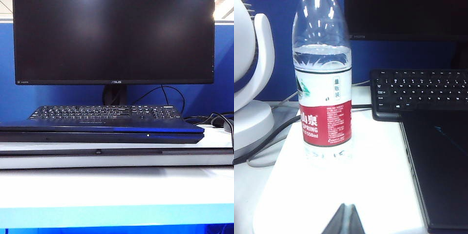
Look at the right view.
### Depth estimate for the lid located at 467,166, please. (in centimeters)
24.6 centimeters.

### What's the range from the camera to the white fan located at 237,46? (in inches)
13.8 inches.

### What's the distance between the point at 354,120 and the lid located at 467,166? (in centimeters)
21.0 centimeters.

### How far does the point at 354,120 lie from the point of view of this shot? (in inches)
16.0 inches.

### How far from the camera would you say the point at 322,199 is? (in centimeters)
24.3 centimeters.

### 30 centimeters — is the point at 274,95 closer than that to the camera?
No.

